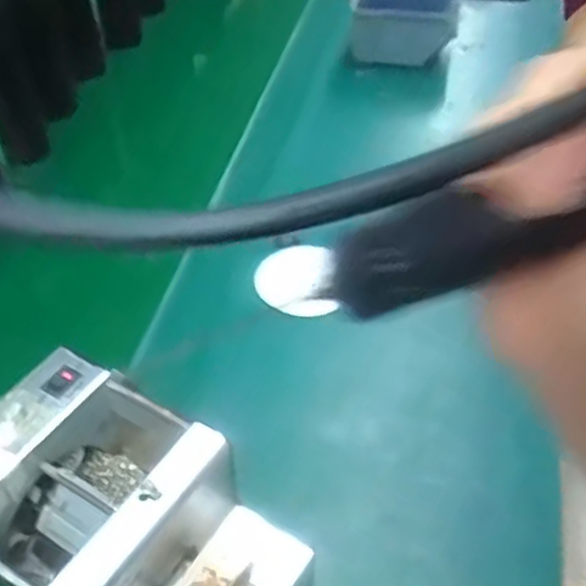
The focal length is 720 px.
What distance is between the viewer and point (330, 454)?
53.3cm

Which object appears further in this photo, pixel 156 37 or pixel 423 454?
pixel 156 37

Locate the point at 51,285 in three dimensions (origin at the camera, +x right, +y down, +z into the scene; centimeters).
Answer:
(-34.6, -0.9, 102.3)

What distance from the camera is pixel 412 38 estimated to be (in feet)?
3.331

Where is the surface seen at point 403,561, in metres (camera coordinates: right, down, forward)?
(0.076, 0.184, 0.478)

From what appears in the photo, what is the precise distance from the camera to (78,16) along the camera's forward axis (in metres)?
0.983

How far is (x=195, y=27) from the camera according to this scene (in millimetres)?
1284

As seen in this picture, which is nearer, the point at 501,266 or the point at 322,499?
the point at 501,266

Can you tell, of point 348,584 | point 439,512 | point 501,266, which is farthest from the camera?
point 439,512

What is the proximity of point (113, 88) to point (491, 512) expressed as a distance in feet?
2.612

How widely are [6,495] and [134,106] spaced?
818 mm

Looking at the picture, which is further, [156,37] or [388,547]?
[156,37]

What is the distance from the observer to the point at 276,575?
38.0cm

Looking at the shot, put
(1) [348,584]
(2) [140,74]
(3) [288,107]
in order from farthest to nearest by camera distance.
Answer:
(2) [140,74] > (3) [288,107] > (1) [348,584]

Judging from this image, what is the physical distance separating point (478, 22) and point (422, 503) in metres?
0.822

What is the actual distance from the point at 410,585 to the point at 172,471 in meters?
0.207

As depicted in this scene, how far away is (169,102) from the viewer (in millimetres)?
1162

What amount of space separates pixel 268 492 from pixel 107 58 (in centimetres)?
75.7

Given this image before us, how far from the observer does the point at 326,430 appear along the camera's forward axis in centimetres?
55.3

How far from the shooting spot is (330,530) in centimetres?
48.1

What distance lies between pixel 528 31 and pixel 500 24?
0.047 metres

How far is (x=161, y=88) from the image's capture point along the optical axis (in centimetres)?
115.3

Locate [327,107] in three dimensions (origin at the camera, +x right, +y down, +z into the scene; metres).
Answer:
(0.041, -0.231, 0.981)
